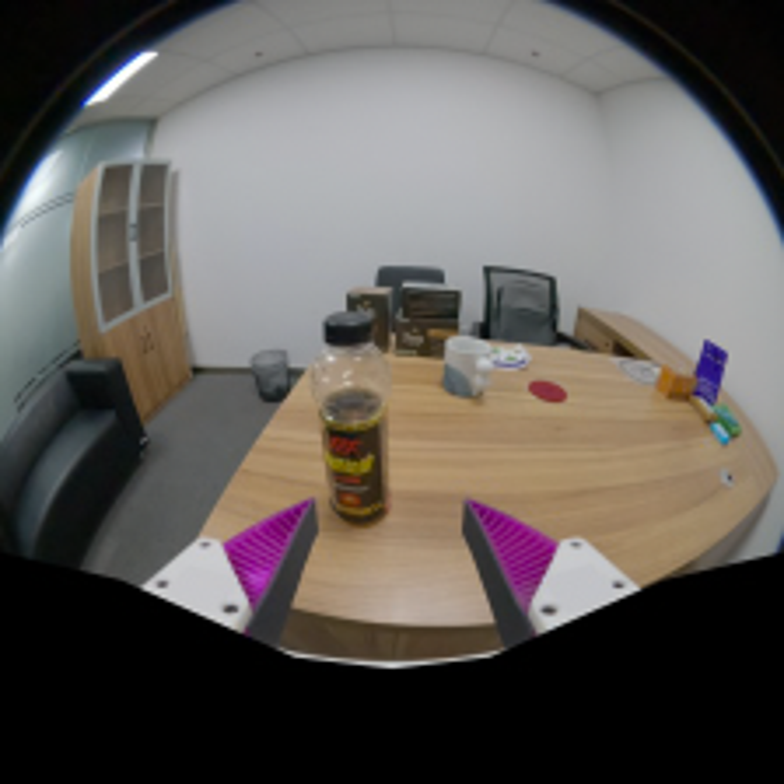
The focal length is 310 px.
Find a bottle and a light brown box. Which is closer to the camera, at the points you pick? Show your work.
Bottle: pixel (348, 376), depth ≈ 23.6 cm
Light brown box: pixel (372, 299), depth ≈ 68.3 cm
Compare the depths: 23.6 < 68.3
Answer: bottle
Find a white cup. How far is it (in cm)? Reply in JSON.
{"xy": [467, 362], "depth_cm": 54.3}
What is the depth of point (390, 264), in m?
1.779
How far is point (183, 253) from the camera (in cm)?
176.2
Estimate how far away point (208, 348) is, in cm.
213.1
